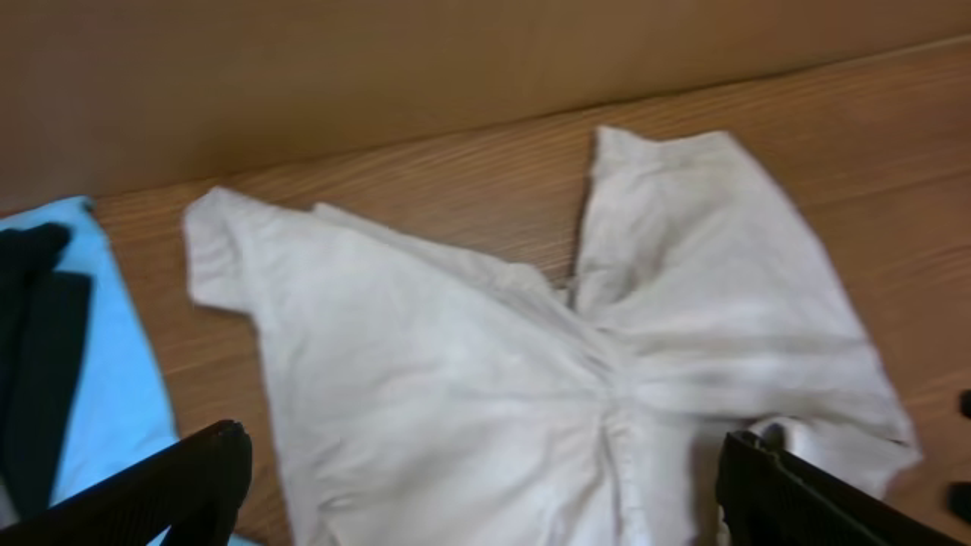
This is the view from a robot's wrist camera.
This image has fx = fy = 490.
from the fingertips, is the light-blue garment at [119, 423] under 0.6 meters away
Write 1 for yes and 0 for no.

1

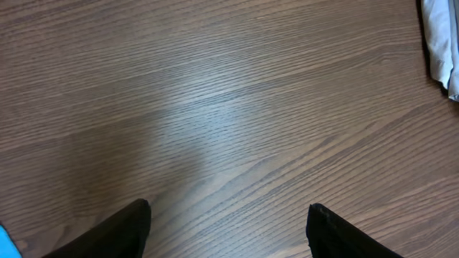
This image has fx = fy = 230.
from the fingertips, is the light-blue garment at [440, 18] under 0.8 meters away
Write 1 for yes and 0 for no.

1

